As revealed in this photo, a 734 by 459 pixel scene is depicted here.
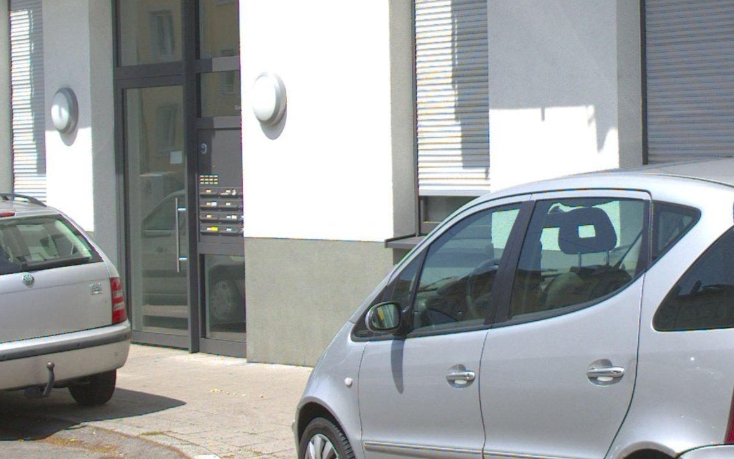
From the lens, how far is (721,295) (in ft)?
27.9

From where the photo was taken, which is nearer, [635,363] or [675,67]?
[635,363]

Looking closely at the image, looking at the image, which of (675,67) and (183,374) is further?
(183,374)

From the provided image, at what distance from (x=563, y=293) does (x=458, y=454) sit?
81 cm

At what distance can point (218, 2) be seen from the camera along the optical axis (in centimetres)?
1767

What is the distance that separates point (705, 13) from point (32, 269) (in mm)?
4505

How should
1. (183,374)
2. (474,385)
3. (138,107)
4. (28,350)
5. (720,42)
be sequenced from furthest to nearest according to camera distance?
(138,107) > (183,374) > (28,350) > (720,42) > (474,385)

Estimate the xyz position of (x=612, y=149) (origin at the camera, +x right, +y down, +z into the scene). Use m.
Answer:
(1.50, -0.48, 13.34)

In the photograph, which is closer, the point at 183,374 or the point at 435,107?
the point at 435,107

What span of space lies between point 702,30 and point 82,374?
444cm

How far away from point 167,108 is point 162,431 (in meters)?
6.19

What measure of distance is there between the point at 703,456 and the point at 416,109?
8.06 metres

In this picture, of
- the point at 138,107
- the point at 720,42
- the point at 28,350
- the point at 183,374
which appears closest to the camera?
the point at 720,42

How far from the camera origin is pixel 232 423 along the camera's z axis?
1372 centimetres

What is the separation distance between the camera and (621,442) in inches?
306

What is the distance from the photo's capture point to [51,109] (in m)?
20.0

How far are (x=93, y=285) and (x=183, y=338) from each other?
4.25 metres

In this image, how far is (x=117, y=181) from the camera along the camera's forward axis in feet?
61.6

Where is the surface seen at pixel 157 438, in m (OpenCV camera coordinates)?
(-1.27, 1.26, 13.23)

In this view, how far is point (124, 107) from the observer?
739 inches

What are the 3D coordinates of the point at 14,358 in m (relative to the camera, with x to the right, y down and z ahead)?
(-2.21, 0.80, 13.72)

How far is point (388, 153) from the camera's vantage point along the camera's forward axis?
50.2 feet

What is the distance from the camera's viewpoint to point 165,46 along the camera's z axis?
19248 millimetres
